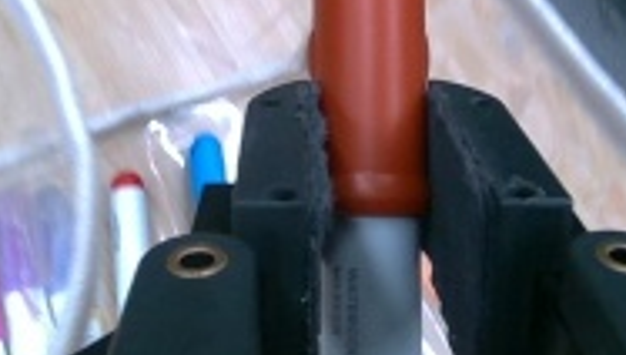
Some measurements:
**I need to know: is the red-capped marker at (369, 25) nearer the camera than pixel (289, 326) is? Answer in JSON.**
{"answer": false}

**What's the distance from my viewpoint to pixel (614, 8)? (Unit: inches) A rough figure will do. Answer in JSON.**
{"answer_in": 56}

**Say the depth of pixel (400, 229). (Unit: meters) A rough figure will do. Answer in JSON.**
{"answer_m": 0.10}

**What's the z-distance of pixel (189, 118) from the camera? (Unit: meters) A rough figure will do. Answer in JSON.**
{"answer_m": 0.35}

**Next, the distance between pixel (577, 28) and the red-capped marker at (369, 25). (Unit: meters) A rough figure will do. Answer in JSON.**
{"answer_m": 1.38}

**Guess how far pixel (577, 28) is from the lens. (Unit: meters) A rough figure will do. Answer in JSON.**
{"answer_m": 1.37}

